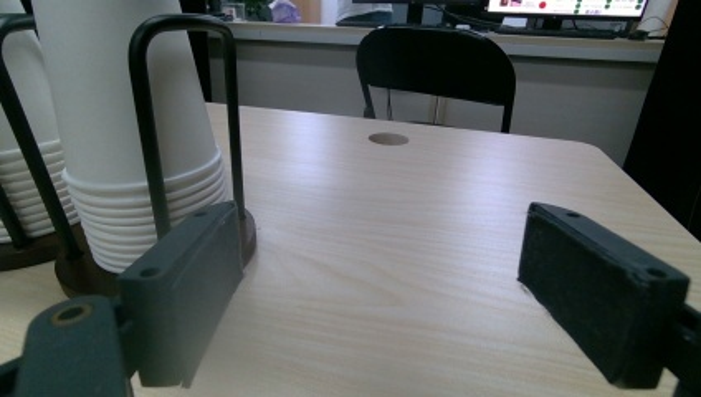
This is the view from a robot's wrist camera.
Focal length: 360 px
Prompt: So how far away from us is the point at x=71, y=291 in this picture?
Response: approx. 176 mm

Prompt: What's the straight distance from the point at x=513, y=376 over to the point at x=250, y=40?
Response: approx. 1708 mm

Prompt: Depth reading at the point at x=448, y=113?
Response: approx. 1480 mm

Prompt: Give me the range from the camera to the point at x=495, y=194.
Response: approx. 312 mm

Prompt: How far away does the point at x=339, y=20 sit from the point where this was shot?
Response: approx. 1669 mm

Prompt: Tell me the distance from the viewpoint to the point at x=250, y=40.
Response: approx. 1587 mm

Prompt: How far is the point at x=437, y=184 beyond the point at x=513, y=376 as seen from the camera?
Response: approx. 175 mm

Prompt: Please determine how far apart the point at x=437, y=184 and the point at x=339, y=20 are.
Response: approx. 1574 mm

